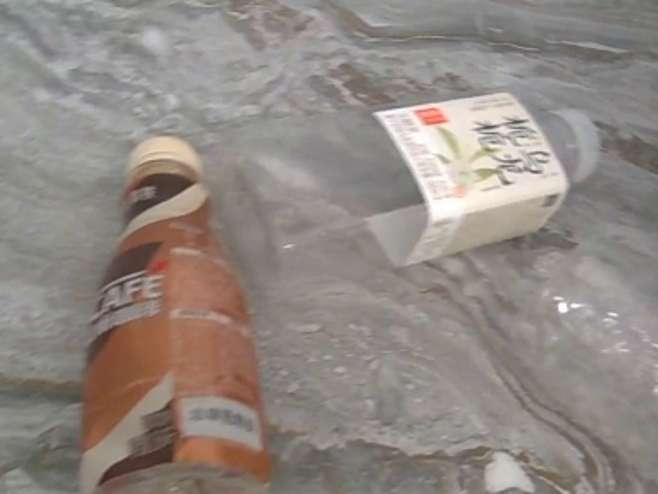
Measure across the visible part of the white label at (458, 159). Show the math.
True size: about 6.8 cm
Opposite edges: (444, 102), (480, 244)
Size in the image = sqrt((480 - 444)^2 + (244 - 102)^2) = 146 px
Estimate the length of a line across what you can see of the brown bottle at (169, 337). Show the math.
True size: about 5.3 cm
Opposite edges: (92, 337), (252, 337)
Size in the image = 252 - 92 = 160 px
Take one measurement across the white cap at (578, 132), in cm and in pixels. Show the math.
True size: about 3.5 cm
Opposite edges: (573, 109), (588, 176)
Size in the image = sqrt((588 - 573)^2 + (176 - 109)^2) = 69 px
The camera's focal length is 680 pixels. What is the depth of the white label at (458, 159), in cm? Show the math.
Distance from the camera = focal length * true size / size in the image = 680 * 6.8 / 146 = 31.7 cm
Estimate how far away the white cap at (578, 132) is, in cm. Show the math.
Distance from the camera = focal length * true size / size in the image = 680 * 3.5 / 69 = 34.5 cm
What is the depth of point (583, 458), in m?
0.29
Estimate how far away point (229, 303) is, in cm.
23.6
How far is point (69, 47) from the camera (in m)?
0.35
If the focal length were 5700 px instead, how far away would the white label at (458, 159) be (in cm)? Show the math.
Distance from the camera = focal length * true size / size in the image = 5700 * 6.8 / 146 = 265.5 cm
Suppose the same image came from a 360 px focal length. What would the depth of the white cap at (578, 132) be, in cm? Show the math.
Distance from the camera = focal length * true size / size in the image = 360 * 3.5 / 69 = 18.3 cm
